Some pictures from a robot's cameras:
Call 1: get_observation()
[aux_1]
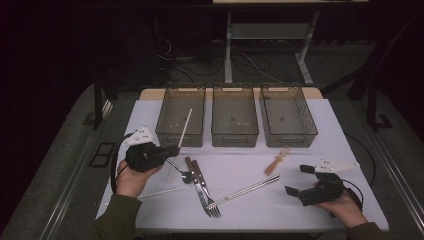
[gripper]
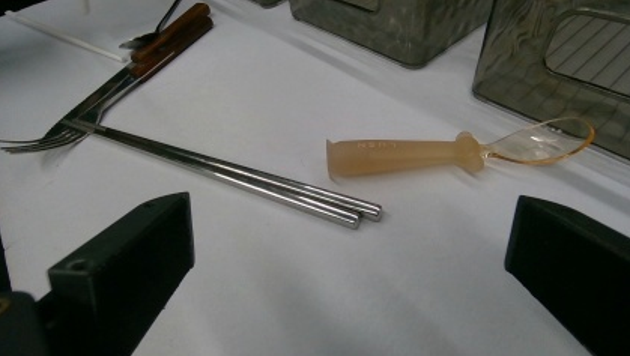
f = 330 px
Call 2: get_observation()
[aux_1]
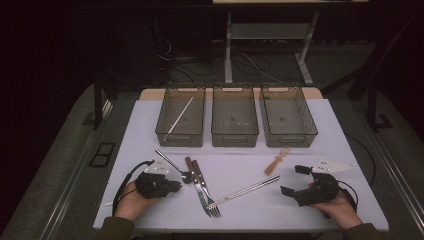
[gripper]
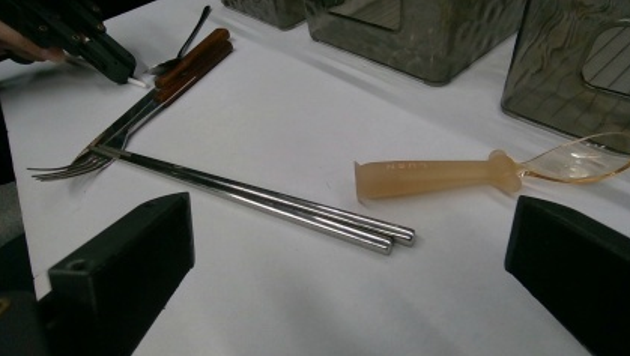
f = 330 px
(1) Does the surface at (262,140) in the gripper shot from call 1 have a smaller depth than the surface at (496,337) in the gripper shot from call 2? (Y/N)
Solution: N
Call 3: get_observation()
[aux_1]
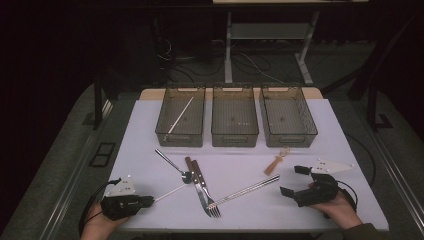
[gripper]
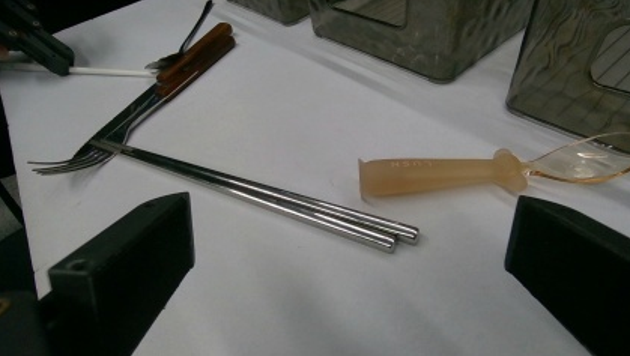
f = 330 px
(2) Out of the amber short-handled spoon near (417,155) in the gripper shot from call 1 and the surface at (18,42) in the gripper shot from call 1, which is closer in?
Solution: the amber short-handled spoon near (417,155) in the gripper shot from call 1
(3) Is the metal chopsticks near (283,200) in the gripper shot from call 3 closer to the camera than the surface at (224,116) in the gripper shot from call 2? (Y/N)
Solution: Y
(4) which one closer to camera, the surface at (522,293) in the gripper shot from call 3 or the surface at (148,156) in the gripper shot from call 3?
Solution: the surface at (522,293) in the gripper shot from call 3
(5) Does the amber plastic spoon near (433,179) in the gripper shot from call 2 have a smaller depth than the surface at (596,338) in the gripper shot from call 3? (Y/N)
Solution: N
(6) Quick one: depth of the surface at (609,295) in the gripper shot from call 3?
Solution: 2.5 in
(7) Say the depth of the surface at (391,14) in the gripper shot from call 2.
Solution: 9.0 in
